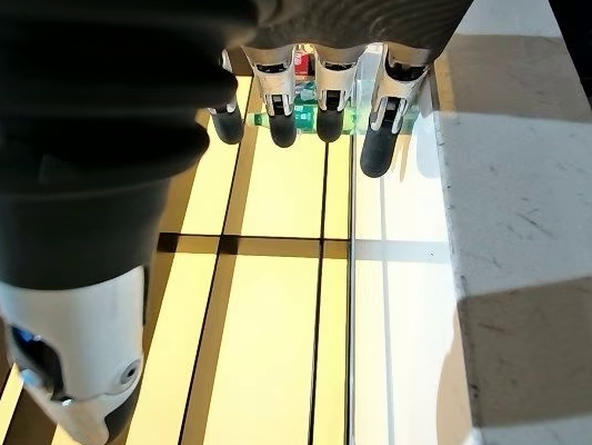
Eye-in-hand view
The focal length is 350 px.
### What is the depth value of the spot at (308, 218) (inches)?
25.4 inches

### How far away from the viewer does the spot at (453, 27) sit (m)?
0.074 metres

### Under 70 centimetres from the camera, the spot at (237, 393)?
yes

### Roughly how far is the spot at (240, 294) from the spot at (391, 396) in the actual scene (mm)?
483 millimetres

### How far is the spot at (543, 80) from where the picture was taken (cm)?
8.5 centimetres

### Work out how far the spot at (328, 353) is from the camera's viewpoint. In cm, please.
55.0 centimetres

